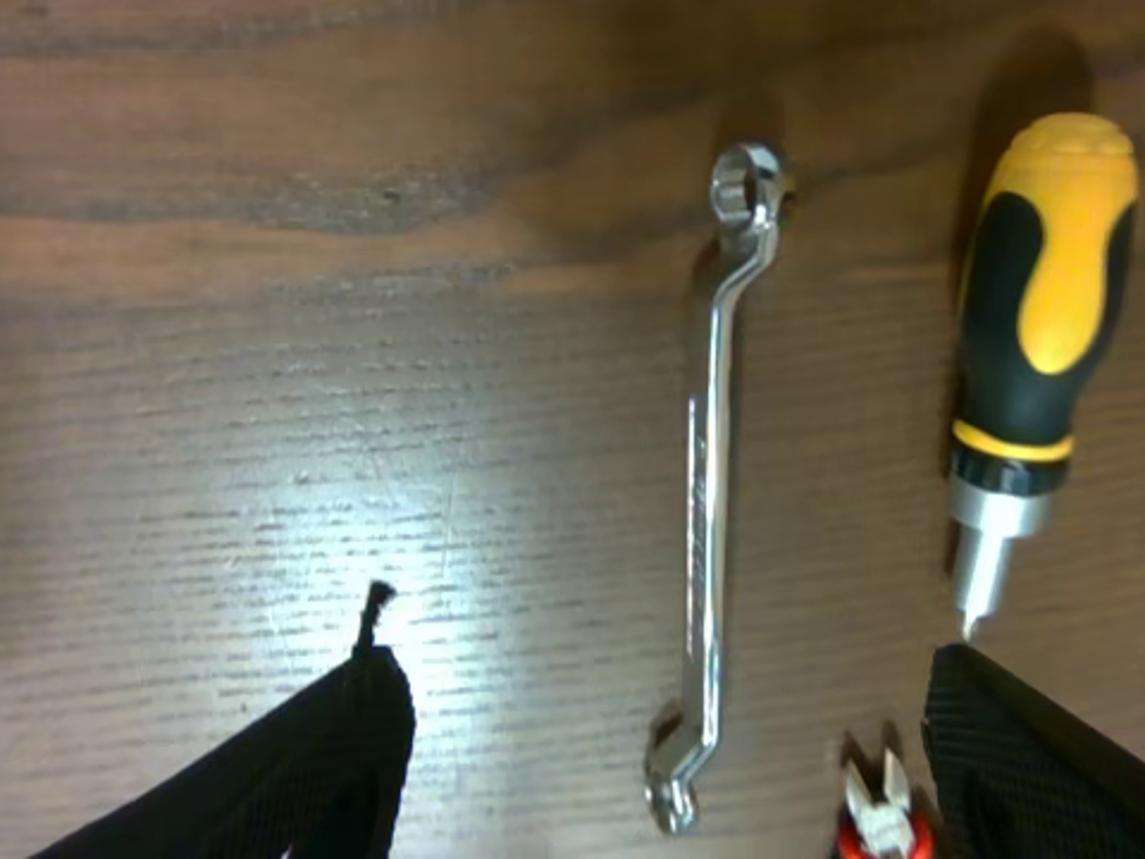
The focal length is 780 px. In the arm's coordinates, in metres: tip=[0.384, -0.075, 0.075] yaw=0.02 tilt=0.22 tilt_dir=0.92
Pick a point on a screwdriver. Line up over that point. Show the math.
Screwdriver: pixel (1043, 277)
Going straight down, the gripper lands at: (613, 483)
Error right in the picture: about 0.079 m
Error up in the picture: about 0.048 m
Picture right, in the arm's axes = (cos(yaw), sin(yaw)) = (cos(0.02), sin(0.02)) = (1.000, 0.020)
Picture up, in the arm's axes = (-sin(yaw), cos(yaw)) = (-0.020, 1.000)
Move = error right * picture right + error up * picture up = 0.079 * (1.000, 0.020) + 0.048 * (-0.020, 1.000) = (0.078, 0.050) m
Goal = tip + move = (0.384, -0.075) + (0.078, 0.050) = (0.462, -0.025) m
Length of the move = sqrt(0.078^2 + 0.050^2) = 0.093 m
Lined up before moving (within 0.02 m)? 0.093 >= 0.02, so no
